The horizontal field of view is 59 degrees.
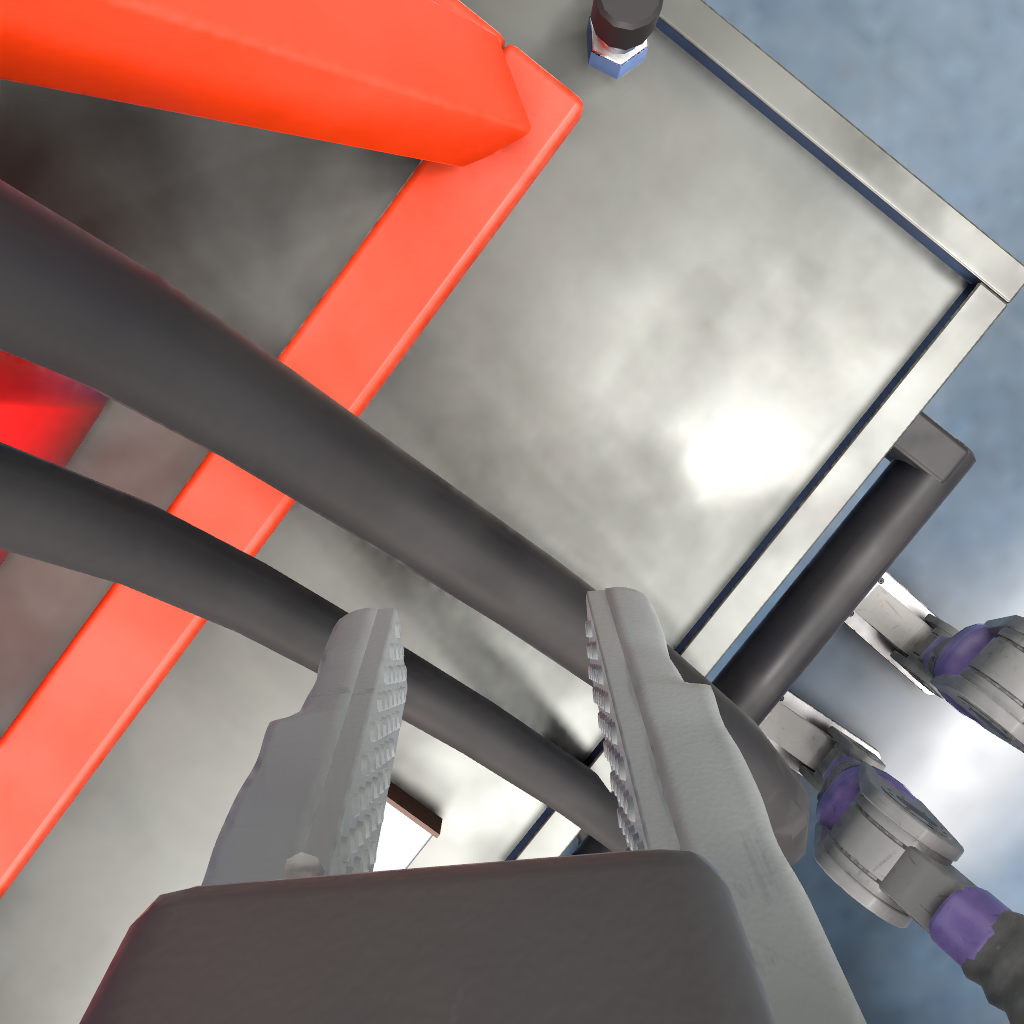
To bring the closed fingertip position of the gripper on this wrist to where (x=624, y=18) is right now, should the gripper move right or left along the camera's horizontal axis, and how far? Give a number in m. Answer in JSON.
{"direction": "right", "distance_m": 0.033}

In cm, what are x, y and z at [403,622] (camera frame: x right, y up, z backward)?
(-3.6, -3.7, -30.2)

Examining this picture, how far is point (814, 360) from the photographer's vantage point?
0.957 ft

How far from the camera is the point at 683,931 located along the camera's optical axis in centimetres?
4.2

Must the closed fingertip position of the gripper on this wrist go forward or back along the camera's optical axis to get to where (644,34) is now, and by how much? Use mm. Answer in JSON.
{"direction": "forward", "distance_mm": 85}

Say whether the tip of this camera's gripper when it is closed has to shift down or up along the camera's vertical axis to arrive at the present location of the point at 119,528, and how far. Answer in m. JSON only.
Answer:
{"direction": "up", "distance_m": 0.020}

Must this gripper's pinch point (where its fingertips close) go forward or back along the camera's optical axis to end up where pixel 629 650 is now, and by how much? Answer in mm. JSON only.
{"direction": "back", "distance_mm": 28}

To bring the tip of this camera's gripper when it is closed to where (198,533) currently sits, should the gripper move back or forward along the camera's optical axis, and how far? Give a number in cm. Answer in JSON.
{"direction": "forward", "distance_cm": 3.0}

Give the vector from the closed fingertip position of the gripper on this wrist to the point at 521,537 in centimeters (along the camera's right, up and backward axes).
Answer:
(0.6, 1.7, -7.6)

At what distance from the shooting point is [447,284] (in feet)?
0.91

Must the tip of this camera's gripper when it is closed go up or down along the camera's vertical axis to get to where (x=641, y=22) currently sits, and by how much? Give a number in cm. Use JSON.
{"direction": "up", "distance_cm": 15.5}

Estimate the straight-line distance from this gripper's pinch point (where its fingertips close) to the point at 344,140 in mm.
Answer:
126

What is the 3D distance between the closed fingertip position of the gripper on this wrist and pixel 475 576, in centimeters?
6.3

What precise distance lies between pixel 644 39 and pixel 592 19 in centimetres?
1.6

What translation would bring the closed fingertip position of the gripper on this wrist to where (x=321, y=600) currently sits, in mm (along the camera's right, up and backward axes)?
(-45, 1, -61)

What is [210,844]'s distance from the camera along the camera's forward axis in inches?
12.21

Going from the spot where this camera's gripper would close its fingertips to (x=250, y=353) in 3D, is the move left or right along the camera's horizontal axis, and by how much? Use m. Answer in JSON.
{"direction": "left", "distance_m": 0.048}

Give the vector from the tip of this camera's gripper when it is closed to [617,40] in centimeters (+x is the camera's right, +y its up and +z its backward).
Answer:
(3.2, 15.5, -8.7)

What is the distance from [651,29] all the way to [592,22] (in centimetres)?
1.7

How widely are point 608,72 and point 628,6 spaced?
3.6 centimetres
